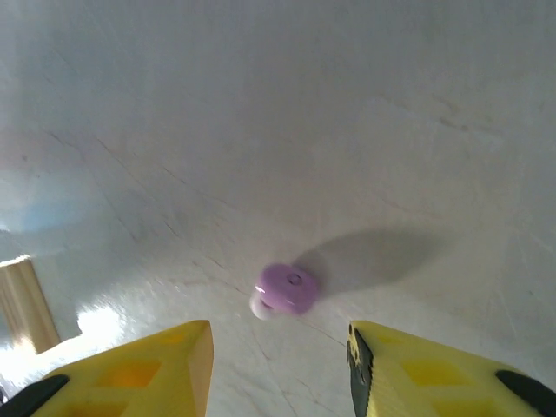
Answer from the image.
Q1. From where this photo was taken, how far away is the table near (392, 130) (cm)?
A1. approximately 10.1cm

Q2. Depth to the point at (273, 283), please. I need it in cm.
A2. approximately 11.9cm

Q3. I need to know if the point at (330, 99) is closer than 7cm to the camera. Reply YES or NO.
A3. NO

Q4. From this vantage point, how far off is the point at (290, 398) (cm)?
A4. approximately 13.5cm

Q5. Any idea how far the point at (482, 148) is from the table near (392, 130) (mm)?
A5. approximately 24mm

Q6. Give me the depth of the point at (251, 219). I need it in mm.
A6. approximately 130mm

